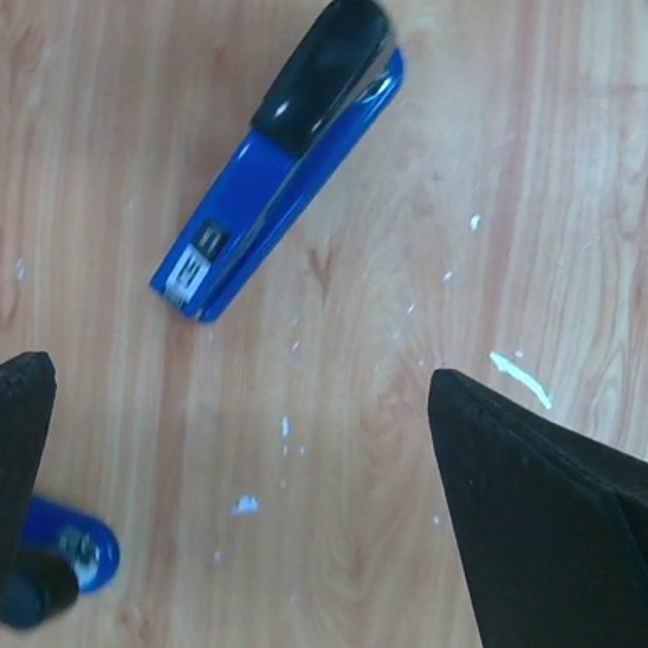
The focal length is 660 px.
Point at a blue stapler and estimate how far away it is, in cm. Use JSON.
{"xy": [339, 79], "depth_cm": 24.0}
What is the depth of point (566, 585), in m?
0.09
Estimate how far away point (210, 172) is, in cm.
31.1
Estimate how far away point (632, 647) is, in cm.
7.1
